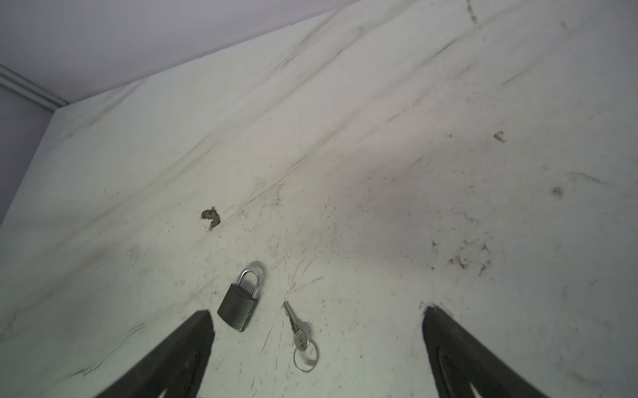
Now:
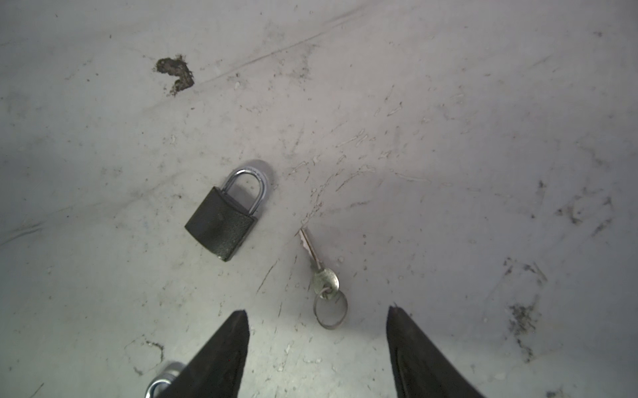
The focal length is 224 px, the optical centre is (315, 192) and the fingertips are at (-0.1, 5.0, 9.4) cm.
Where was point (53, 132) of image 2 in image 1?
[151, 265]
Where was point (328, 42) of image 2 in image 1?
[289, 181]
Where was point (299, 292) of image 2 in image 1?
[287, 349]
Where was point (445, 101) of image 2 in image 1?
[361, 201]
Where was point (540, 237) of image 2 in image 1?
[441, 282]
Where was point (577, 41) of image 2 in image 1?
[436, 144]
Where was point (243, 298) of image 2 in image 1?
[254, 357]
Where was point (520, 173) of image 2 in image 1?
[418, 238]
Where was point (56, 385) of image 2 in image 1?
out of view
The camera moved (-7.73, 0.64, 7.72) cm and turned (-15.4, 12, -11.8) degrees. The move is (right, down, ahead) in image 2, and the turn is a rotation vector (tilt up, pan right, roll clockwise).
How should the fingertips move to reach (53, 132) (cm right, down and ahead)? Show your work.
Same point in image 1: (151, 265)
Lens distortion: small, but non-square pixels can throw off triangulation
Depth ≈ 15.7 cm
Right of the camera ≈ -18.4 cm
Down from the camera ≈ -4.0 cm
Offset = (right, down, depth) - fingertips = (-18.4, -4.0, 15.7) - (-0.1, 5.0, 9.4) = (-18.3, -9.0, 6.3) cm
Between the fingers? no
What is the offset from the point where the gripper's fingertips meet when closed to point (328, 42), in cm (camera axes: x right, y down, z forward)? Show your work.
Same point in image 1: (289, 181)
Lens distortion: small
Without the rotation = (289, 181) rotated by (15.4, -12, 11.8) degrees = (246, 105)
Disparity in x = 246 - 328 = -82 px
Pixels from centre = 246 - 315 = -69 px
Depth = (focal length × move right - pixels from centre × move ahead) / disparity = (224 × (-7.73) - (-69) × 7.72) / (-82) = (-1731.52 - (-532.68)) / (-82) = -1198.84 / (-82) = 14.6 cm
Right of the camera ≈ 0.8 cm
Down from the camera ≈ -9.1 cm
Offset = (right, down, depth) - fingertips = (0.8, -9.1, 14.6) - (-0.1, 5.0, 9.4) = (0.9, -14.1, 5.2) cm
Between the fingers? no
